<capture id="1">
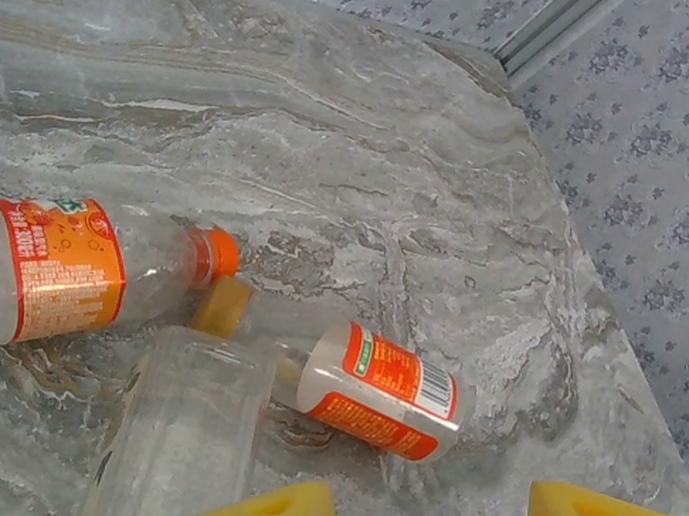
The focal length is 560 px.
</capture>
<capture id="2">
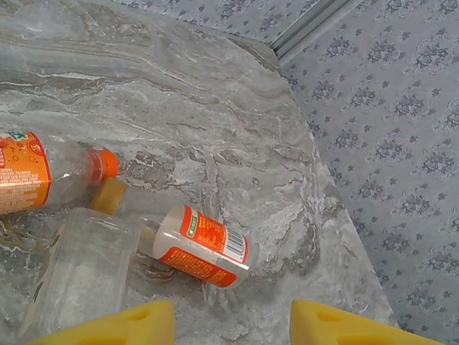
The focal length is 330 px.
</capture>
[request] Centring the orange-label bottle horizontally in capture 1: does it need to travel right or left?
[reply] right
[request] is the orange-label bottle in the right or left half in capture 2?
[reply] left
